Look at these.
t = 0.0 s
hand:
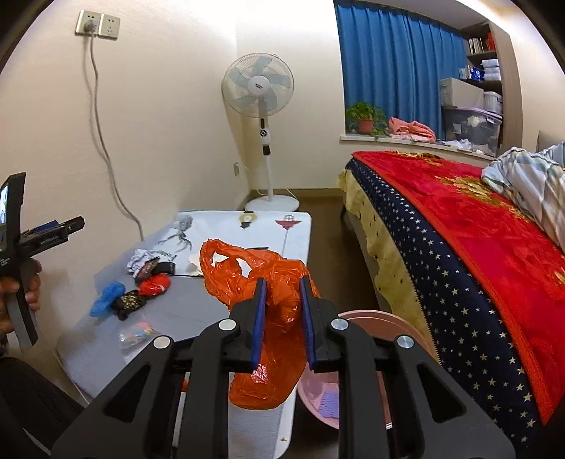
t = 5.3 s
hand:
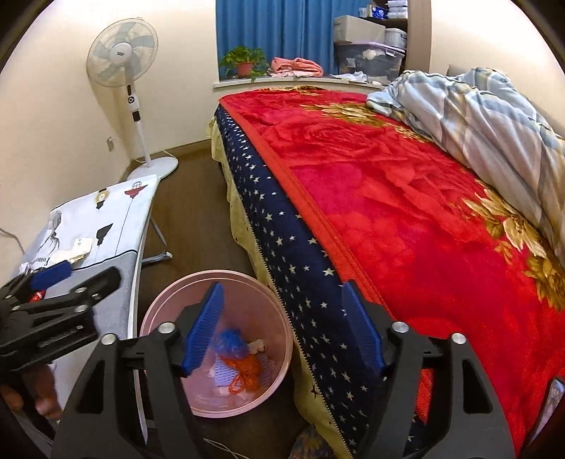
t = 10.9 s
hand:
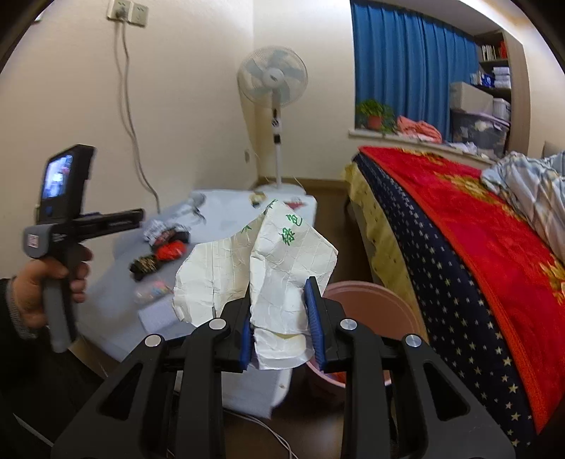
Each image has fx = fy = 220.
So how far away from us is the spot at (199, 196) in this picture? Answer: About 30.9 inches
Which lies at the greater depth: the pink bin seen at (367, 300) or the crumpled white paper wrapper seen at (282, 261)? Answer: The pink bin
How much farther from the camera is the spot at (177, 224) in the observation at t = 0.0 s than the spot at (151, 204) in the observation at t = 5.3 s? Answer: 9.6 inches
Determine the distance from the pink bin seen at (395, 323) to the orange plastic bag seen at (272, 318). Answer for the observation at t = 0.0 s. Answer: About 14.3 inches
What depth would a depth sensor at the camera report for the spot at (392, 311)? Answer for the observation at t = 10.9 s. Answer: About 16.2 inches
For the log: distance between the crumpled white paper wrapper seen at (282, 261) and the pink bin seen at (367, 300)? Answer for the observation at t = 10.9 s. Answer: About 16.2 inches
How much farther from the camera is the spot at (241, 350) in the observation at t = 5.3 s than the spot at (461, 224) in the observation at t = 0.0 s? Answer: 4.3 inches
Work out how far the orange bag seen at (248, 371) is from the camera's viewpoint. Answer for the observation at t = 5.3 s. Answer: About 16.7 inches
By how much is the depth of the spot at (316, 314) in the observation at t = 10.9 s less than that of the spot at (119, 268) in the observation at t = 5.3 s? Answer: 8.8 inches
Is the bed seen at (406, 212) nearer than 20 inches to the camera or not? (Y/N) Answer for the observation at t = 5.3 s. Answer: Y
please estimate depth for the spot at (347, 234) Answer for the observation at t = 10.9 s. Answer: About 47.3 inches
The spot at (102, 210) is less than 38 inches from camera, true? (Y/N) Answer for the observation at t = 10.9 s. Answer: Y
